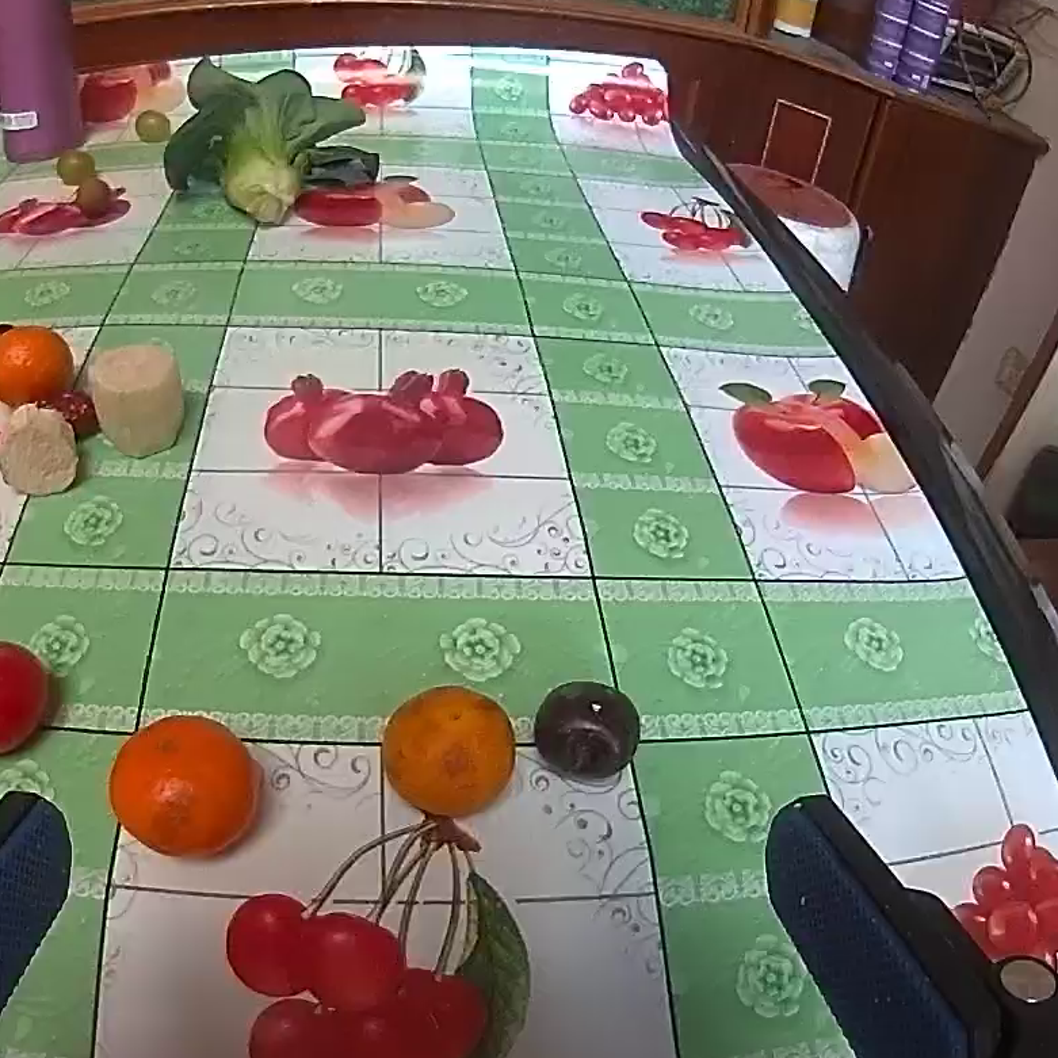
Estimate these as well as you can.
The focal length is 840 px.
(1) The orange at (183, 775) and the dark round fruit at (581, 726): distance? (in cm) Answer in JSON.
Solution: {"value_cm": 9.7}
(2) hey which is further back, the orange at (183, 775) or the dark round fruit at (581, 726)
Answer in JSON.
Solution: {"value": "dark round fruit"}
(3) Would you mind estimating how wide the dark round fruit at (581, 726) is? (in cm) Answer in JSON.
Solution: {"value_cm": 2.7}
